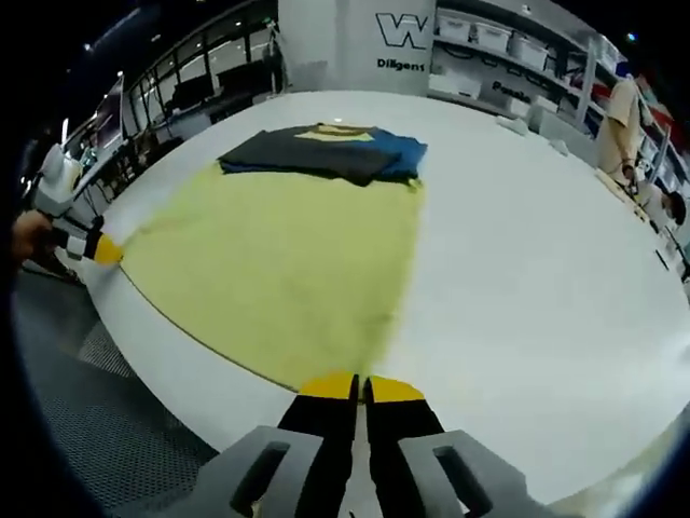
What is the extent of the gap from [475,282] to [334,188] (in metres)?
0.179

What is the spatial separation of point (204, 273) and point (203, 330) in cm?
5.9

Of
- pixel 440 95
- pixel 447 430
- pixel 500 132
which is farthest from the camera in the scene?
pixel 440 95

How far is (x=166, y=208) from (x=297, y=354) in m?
0.317

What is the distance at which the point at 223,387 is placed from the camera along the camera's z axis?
117mm

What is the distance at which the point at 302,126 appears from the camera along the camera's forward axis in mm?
411

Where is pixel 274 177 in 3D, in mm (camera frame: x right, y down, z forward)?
(-110, -124, 272)

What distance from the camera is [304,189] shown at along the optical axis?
249mm

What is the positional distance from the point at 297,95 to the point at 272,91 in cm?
173.1

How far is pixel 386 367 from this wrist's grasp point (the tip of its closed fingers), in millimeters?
8

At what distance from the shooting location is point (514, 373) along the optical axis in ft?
0.395

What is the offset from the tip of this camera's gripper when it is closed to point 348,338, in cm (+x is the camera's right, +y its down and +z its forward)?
(-1.7, -1.2, 1.4)

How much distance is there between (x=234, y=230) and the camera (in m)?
0.208

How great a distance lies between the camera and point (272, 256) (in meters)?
0.186

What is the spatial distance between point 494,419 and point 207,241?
11.46 inches

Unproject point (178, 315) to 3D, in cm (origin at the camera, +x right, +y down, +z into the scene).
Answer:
(-15.2, 3.8, 14.7)

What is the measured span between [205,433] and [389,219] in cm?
23.5

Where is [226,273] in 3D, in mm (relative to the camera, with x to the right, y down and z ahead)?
(-113, 3, 175)

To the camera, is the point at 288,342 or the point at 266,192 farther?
the point at 266,192

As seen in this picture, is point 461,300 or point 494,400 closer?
point 494,400

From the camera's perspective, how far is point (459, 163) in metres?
0.311

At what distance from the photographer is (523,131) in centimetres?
53.9

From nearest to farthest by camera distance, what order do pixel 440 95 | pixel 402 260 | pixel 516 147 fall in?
pixel 402 260 < pixel 516 147 < pixel 440 95

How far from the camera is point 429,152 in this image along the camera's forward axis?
330 millimetres

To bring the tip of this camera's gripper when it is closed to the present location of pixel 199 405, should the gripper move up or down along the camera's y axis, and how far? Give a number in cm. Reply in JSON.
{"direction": "down", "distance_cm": 3.6}

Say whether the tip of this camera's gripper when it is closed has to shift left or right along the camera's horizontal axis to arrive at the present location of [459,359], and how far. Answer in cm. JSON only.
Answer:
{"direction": "right", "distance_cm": 5.6}

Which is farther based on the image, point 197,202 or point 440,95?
point 440,95
